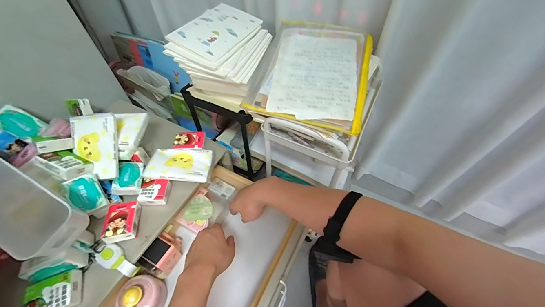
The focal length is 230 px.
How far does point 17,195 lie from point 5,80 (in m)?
0.45

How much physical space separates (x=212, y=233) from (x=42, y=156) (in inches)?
14.12

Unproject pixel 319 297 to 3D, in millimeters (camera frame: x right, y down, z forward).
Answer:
(152, 469, 757)

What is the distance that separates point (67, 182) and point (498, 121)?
42.65 inches

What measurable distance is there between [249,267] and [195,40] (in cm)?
55.3

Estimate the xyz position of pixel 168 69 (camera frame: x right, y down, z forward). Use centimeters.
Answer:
(-37.6, -30.2, 83.7)

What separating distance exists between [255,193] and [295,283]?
1.769 feet

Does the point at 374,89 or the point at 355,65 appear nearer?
the point at 355,65

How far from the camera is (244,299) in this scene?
53.6cm

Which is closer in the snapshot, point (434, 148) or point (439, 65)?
point (439, 65)

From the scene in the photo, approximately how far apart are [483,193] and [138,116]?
3.675 feet

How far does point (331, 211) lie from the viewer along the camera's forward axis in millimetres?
377

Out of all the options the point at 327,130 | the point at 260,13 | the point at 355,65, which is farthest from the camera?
the point at 260,13

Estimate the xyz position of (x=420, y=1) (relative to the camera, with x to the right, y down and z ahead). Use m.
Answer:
(0.350, -0.360, 0.549)

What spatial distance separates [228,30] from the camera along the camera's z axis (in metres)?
0.56

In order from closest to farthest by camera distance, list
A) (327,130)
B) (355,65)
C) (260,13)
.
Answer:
(327,130), (355,65), (260,13)

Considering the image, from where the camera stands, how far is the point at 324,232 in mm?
393

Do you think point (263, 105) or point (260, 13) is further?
point (260, 13)

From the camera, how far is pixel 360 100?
485mm

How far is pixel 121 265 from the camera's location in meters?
0.42

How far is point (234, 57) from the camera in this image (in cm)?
52.9

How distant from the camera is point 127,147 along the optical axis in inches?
19.90

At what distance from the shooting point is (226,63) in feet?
1.70
